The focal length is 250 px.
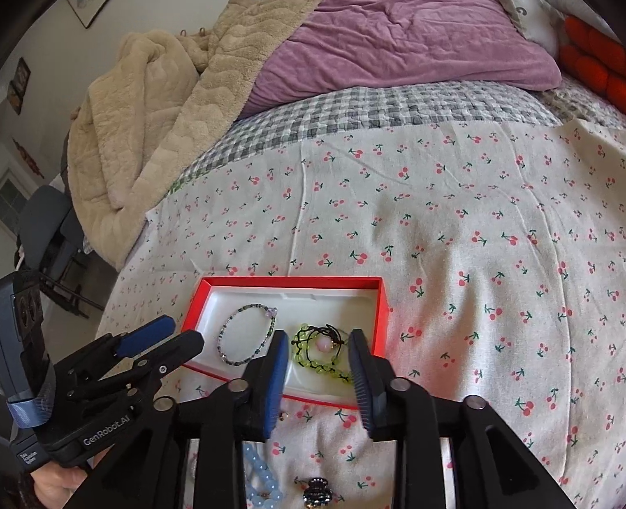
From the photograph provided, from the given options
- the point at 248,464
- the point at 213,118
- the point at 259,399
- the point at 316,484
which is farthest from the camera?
the point at 213,118

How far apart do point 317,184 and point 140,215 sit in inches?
17.52

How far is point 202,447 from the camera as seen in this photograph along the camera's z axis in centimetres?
4.6

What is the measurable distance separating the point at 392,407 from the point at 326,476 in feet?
0.496

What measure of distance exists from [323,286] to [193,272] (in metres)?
0.220

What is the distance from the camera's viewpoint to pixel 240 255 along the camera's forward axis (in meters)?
0.307

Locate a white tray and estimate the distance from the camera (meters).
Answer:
(351, 300), 0.188 meters

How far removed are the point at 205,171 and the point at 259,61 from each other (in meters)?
0.286

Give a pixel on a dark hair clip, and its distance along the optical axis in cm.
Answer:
(318,487), 13.6 cm

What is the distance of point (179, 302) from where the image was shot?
308 mm

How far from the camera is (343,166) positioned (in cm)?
31.2

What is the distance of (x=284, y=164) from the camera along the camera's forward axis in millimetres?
345

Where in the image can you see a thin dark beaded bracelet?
(225, 341)

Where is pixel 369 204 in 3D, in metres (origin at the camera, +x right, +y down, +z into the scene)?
(0.065, -0.059, 0.285)

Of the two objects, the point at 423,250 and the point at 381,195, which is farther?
the point at 381,195

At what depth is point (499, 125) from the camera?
0.238 metres

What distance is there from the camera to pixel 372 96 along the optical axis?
0.387 metres

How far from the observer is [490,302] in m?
0.172

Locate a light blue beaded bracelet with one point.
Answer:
[262, 477]

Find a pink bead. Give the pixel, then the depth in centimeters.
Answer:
(323,342), 17.8 centimeters

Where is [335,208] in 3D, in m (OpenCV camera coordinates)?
(0.027, -0.054, 0.297)

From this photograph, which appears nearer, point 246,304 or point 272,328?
point 272,328
